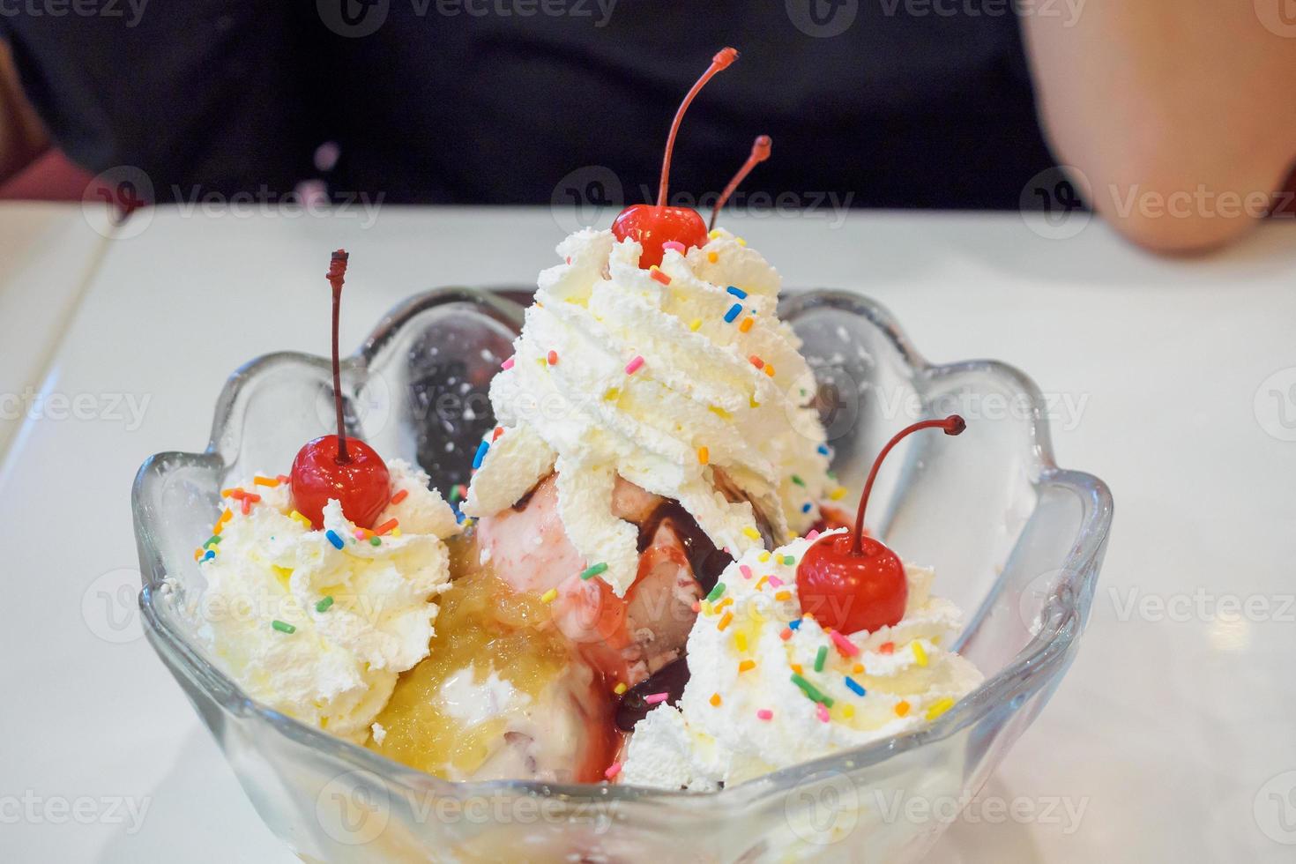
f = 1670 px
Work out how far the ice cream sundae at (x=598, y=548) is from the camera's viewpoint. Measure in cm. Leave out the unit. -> 32.5
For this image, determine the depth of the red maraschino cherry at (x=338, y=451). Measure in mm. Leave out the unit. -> 330
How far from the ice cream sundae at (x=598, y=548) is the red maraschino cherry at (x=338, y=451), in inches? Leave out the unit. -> 2.2
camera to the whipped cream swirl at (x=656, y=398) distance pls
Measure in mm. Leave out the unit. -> 326
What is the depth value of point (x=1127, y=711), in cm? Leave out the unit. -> 35.7
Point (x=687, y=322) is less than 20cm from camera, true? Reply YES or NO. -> NO.
